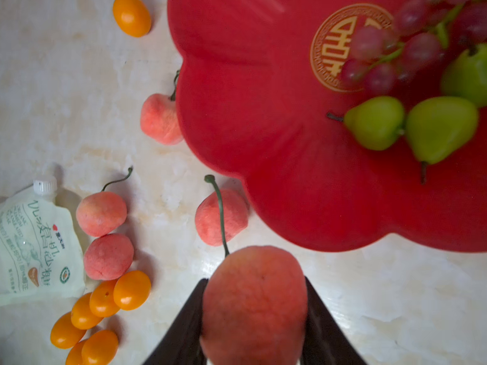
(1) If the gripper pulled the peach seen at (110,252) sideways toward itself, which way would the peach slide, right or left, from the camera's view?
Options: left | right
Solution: right
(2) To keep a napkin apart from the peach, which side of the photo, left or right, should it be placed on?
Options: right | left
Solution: right
